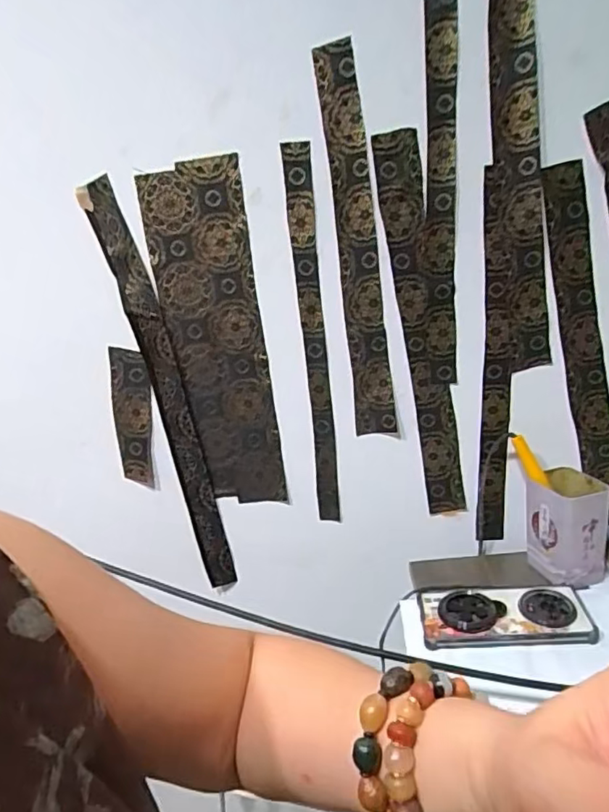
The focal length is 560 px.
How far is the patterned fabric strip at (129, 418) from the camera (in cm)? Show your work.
Endpoints: (129, 350), (137, 483)
Actual size ≈ 16.7 cm
Size in the image = √((137 − 129)² + (483 − 350)²) = 133 px
Distance = focal length × actual size ÷ size in the image = 560 × 16.7 ÷ 133 = 70.3 cm
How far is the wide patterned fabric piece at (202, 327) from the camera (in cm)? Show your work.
Endpoints: (185, 161), (241, 503)
Actual size ≈ 41.0 cm
Size in the image = √((241 − 185)² + (503 − 161)²) = 347 px
Distance = focal length × actual size ÷ size in the image = 560 × 41.0 ÷ 347 = 66.2 cm
